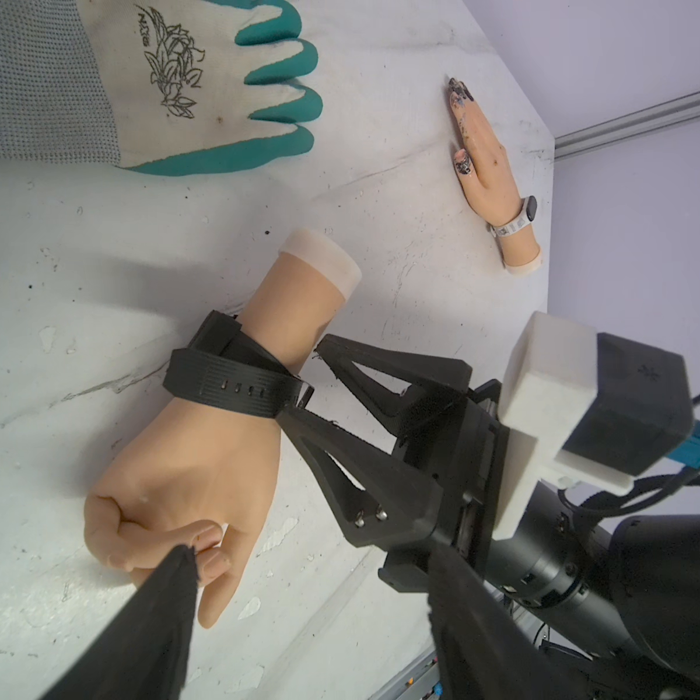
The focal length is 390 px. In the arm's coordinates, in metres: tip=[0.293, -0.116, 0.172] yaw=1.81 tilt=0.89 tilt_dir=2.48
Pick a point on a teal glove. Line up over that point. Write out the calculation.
Teal glove: at (149, 86)
Going straight down, the gripper lands at: (127, 464)
Offset right in the image ≈ 0.010 m
Offset up in the image ≈ 0.183 m
Image right, in the arm's axes = (cos(yaw), sin(yaw)) = (cos(1.81), sin(1.81)) = (-0.237, 0.972)
Image up, in the arm's axes = (-sin(yaw), cos(yaw)) = (-0.972, -0.237)
Move = offset right × image right + offset up × image up = 0.010 × (-0.237, 0.972) + 0.183 × (-0.972, -0.237) = (-0.180, -0.034) m
New position = tip + move = (0.293, -0.116) + (-0.180, -0.034) = (0.113, -0.150) m
Length of the move = √((-0.180)² + (-0.034)²) = 0.183 m
Already lined up (within 0.02 m)? 0.183 ≥ 0.02, so no
